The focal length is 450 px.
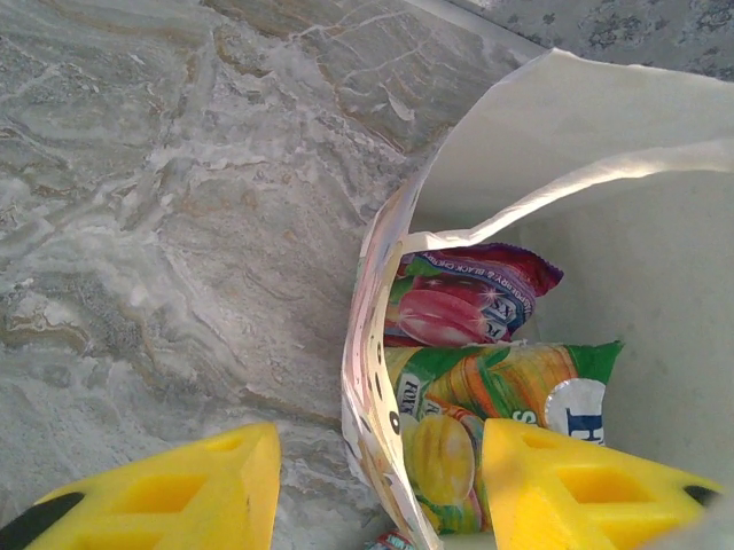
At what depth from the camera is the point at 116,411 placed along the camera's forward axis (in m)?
0.32

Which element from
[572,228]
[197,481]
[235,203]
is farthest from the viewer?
[235,203]

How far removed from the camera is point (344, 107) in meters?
0.39

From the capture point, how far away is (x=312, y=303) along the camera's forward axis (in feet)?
1.19

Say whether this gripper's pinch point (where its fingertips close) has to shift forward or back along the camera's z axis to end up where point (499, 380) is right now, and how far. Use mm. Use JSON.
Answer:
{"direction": "forward", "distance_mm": 123}

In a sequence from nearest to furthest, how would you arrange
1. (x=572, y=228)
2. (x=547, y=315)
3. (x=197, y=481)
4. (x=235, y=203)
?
(x=197, y=481) → (x=572, y=228) → (x=547, y=315) → (x=235, y=203)

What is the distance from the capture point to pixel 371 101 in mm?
391

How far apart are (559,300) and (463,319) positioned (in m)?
0.10

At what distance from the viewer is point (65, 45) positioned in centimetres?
33.5

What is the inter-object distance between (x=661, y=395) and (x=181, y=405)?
1.016 ft

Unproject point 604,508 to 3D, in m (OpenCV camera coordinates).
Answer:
(0.031, 0.031, 0.058)

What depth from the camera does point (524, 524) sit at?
6.9cm

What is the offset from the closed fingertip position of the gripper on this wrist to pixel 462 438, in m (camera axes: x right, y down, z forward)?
(0.045, 0.048, 0.135)

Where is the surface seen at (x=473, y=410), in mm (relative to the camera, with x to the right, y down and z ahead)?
(49, 66, 221)

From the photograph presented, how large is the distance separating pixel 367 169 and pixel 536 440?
33.0 centimetres

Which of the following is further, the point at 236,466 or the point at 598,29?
the point at 598,29

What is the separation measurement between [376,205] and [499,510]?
319 millimetres

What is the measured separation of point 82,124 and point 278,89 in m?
0.15

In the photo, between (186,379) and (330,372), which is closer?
(186,379)

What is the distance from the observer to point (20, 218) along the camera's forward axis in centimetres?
31.6

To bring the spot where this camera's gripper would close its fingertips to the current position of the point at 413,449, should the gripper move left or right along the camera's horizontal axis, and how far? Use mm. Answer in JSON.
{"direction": "right", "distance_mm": 20}

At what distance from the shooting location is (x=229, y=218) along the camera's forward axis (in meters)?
0.35

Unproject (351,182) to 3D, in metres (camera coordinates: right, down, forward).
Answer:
(-0.018, -0.078, 0.380)

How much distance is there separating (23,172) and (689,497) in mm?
406

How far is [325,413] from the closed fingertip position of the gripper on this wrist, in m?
0.28

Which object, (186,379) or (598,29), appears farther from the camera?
(598,29)

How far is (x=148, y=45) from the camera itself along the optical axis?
349 millimetres
